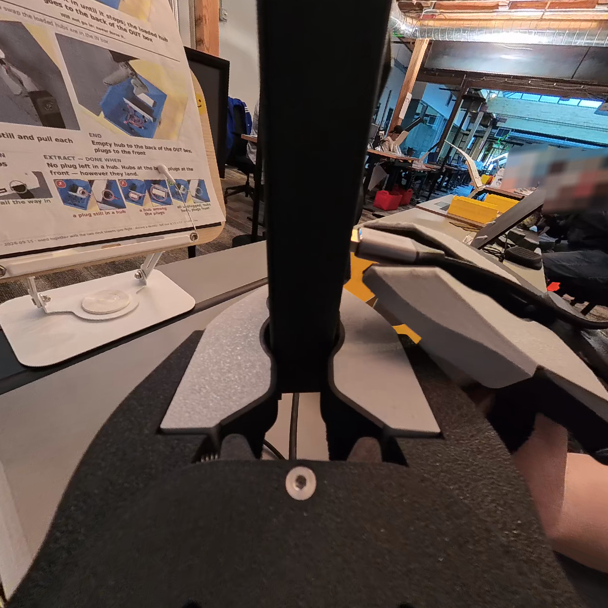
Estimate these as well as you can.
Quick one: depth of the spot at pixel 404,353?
8.5 centimeters.
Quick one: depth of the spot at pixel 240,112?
297.7 centimeters.
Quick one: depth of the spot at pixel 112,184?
29.2 centimeters.
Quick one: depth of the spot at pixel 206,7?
208.0 centimeters.
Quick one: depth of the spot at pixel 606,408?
7.5 centimeters.
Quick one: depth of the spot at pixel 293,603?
3.7 centimeters.
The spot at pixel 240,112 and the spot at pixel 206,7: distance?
91.8 centimeters.
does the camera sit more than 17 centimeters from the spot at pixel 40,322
Yep.
